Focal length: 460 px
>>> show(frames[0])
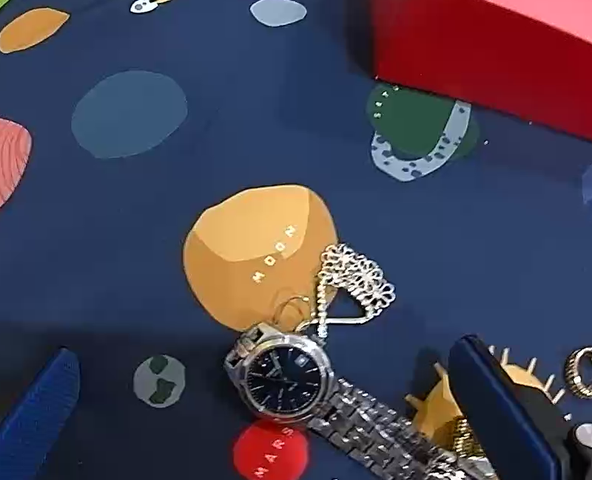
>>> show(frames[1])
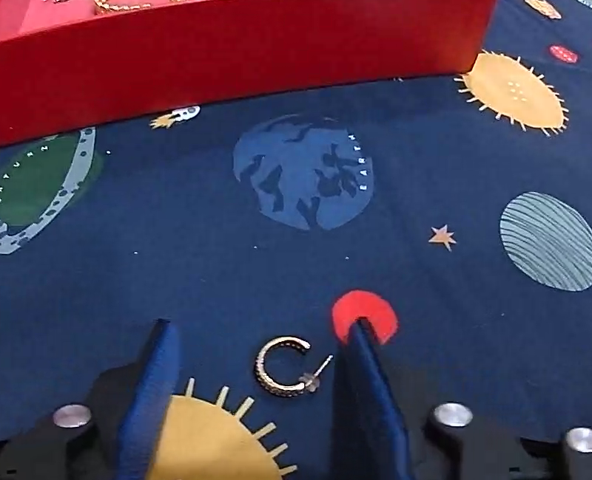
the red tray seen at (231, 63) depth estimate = 16.8 cm.
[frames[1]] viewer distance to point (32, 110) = 15.1 cm.
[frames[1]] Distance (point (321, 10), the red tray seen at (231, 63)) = 4.1 cm.
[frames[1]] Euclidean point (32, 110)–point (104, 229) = 6.1 cm.
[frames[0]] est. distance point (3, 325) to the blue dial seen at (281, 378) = 7.9 cm.
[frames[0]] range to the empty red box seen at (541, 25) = 13.6 cm.
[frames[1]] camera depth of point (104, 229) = 14.3 cm.
